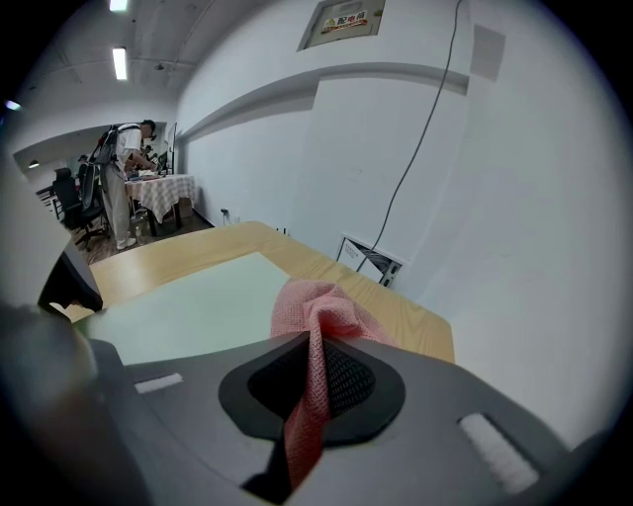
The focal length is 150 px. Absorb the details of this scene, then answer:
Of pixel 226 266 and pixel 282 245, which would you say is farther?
pixel 282 245

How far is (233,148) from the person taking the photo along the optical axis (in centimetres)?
112.4

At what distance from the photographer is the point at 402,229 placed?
0.53 metres

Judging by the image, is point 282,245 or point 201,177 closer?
point 282,245

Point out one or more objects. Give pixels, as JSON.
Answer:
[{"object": "framed sign", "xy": [340, 20]}, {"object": "person", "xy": [123, 167]}]

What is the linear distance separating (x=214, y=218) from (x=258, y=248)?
1932mm

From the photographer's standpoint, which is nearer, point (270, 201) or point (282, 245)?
point (282, 245)

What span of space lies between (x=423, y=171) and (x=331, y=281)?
0.51 metres

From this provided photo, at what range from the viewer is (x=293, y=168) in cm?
83.7

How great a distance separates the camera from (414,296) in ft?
1.76

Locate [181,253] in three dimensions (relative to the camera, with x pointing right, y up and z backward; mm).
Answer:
(-277, 8, -248)

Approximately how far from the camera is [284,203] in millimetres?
963

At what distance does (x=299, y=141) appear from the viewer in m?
0.76

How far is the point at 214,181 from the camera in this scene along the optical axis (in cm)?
148.7

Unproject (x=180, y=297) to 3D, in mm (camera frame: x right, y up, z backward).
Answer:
(-129, -39, -111)

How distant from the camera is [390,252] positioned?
59.0 cm

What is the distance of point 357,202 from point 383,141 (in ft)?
0.88

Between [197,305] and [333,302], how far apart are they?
0.12 m
